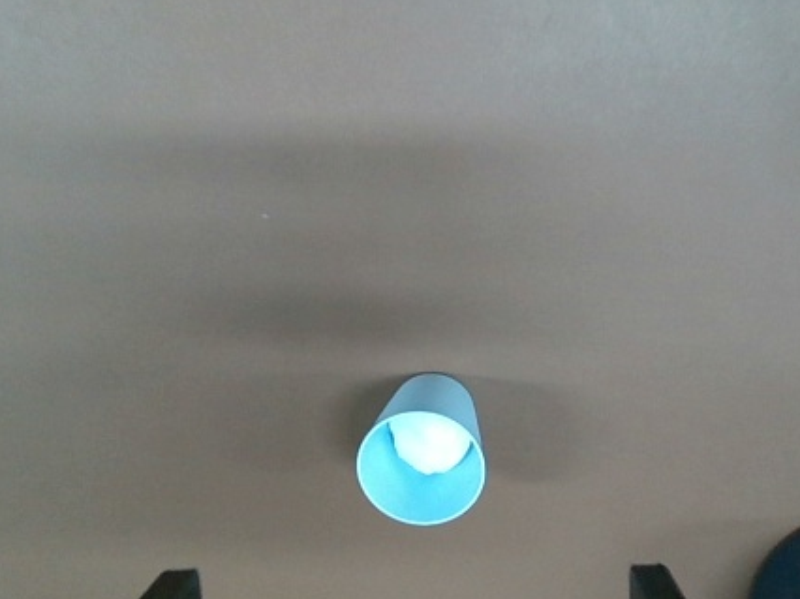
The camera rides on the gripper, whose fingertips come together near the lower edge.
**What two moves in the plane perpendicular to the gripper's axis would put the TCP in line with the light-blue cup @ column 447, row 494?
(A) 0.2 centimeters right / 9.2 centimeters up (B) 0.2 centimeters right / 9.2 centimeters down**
B

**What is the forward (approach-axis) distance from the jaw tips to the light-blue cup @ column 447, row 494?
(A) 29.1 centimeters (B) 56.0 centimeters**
A

